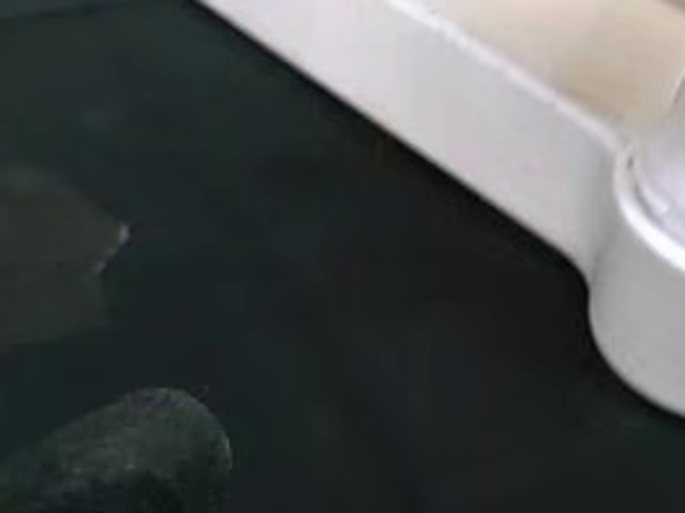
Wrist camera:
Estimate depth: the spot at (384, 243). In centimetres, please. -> About 25.4cm from the camera.
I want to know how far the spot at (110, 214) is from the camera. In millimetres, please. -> The camera is 261mm from the spot at (110, 214).
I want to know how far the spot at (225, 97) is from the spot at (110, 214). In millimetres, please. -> They're about 54mm apart.
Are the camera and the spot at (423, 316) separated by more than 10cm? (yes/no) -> Yes
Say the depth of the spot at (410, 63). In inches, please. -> Around 10.4in.
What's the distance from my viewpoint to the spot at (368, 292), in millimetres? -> Close to 242mm.
